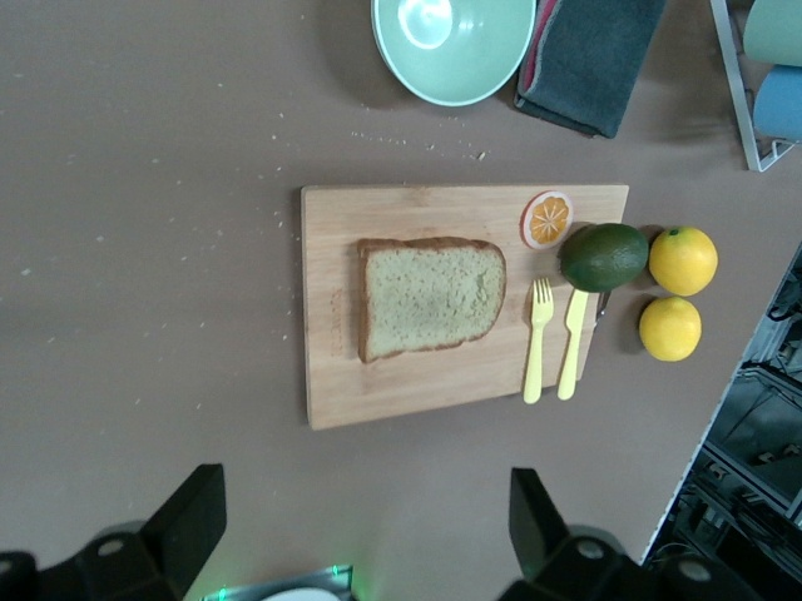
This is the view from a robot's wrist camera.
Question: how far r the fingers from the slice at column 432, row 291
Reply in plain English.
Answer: It measures 28.6 centimetres.

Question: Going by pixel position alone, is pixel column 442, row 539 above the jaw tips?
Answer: No.

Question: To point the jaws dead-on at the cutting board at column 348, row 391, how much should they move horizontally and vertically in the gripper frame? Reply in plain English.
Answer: Move the gripper 4.0 centimetres left and 6.3 centimetres down.

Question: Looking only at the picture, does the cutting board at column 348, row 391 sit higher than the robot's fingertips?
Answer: Yes.

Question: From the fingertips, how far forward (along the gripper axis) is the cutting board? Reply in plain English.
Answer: 30.7 centimetres.

